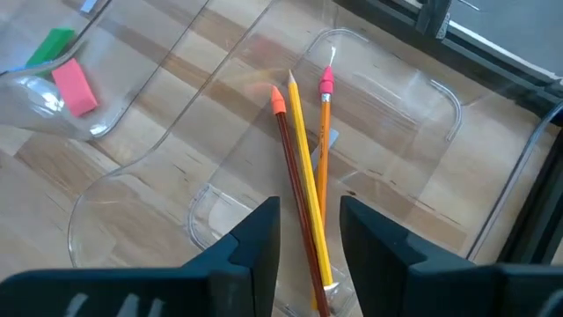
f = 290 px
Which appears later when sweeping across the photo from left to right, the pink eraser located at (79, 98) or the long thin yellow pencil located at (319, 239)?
the long thin yellow pencil
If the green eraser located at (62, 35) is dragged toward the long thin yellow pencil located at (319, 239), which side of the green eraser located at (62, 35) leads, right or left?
right
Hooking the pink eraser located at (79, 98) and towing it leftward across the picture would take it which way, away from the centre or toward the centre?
away from the centre
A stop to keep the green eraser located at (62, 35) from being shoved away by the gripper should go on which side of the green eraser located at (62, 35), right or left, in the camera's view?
left
